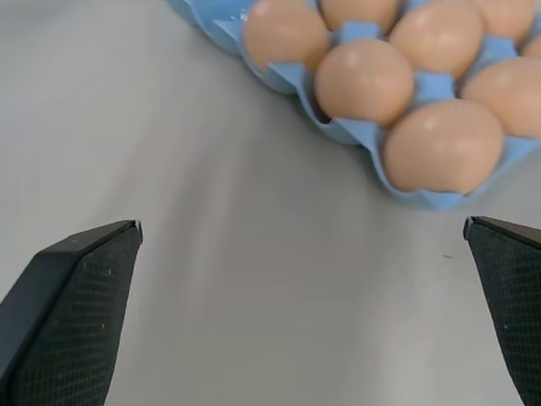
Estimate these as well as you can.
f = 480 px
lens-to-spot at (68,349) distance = 0.068 m
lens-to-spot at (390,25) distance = 0.255 m
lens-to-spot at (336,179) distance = 0.230 m
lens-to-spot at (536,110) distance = 0.199 m
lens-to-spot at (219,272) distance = 0.197 m
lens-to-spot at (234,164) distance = 0.237 m
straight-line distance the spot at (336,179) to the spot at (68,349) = 0.175 m
